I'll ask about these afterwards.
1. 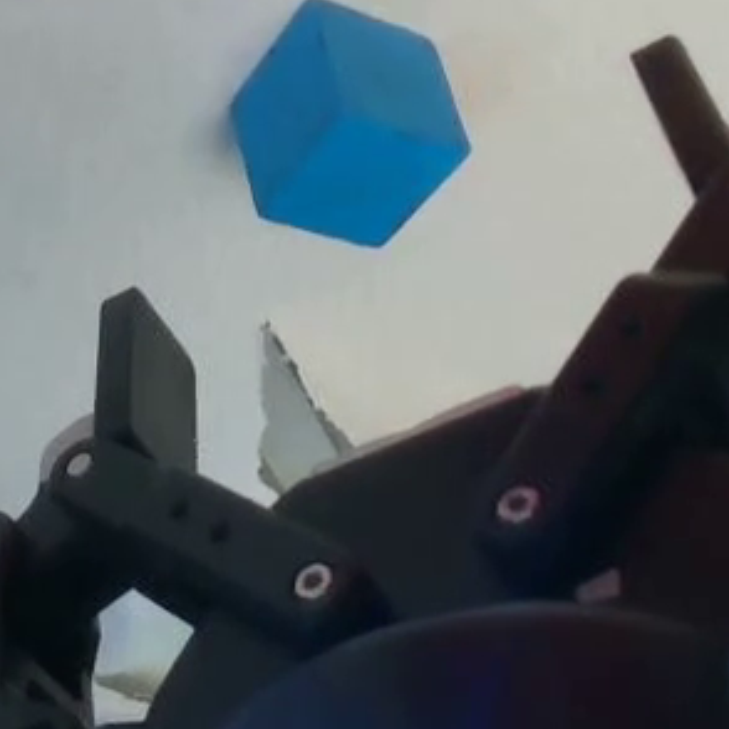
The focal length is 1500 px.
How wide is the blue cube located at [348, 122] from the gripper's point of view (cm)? About 6.8cm.
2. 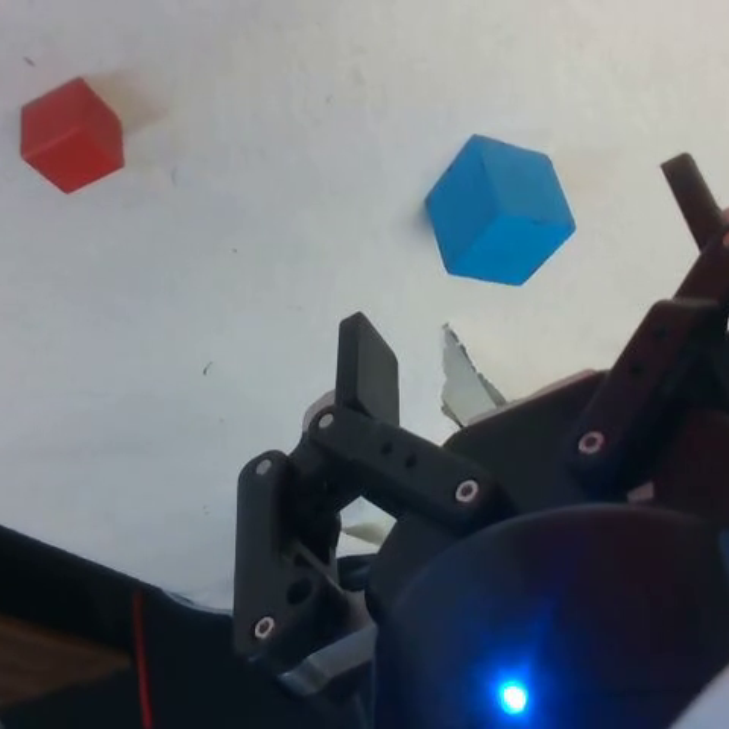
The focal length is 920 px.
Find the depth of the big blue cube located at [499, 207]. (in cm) About 43.3cm.
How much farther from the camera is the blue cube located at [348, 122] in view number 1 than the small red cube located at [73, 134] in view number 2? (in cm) 7.2cm.
